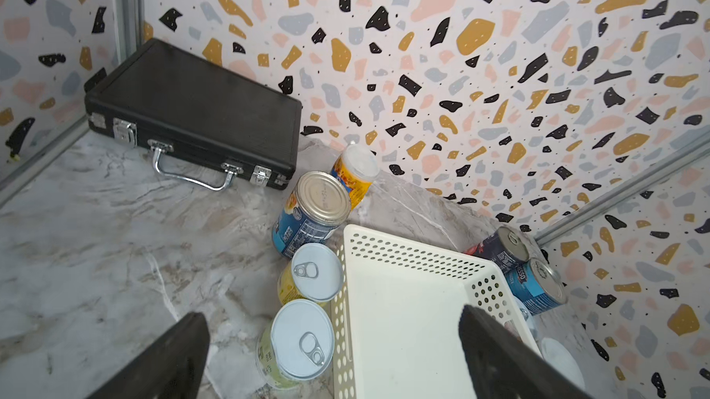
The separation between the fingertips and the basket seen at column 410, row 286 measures 0.43 m.
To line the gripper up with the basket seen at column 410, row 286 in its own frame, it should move 0.14 m right and 0.30 m down.
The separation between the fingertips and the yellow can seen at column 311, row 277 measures 0.25 m.
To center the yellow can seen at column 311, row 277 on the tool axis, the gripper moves 0.03 m left and 0.17 m down.
